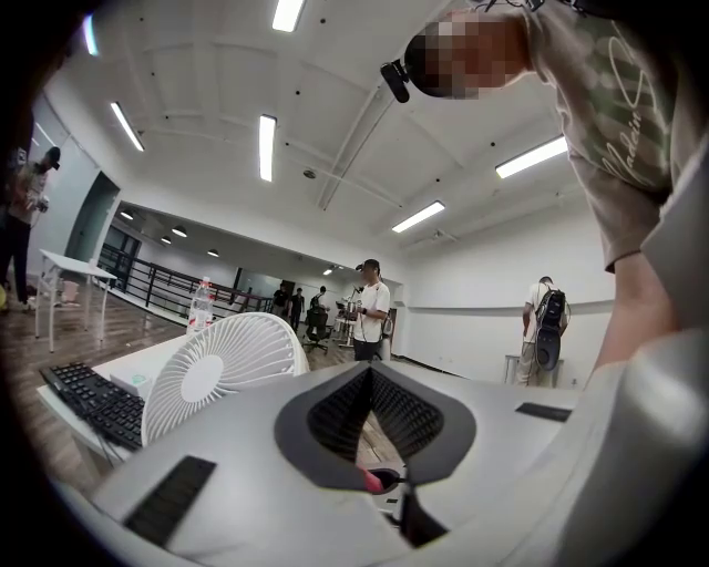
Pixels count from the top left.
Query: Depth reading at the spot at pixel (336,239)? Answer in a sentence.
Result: In camera coordinates, the spot at pixel (336,239) has a depth of 3.8 meters.
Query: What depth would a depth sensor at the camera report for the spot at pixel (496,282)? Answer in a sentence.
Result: The spot at pixel (496,282) lies at roughly 2.5 meters from the camera.
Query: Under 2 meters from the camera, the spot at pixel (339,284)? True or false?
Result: false
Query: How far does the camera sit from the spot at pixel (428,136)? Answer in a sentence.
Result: The camera is separated from the spot at pixel (428,136) by 1.8 meters.
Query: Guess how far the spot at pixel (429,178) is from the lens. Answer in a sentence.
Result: The range from the camera to the spot at pixel (429,178) is 2.5 meters.
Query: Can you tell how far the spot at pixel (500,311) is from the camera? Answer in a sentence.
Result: The camera is separated from the spot at pixel (500,311) by 2.3 meters.
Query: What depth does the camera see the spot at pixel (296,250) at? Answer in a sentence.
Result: The spot at pixel (296,250) appears at a camera distance of 3.4 meters.
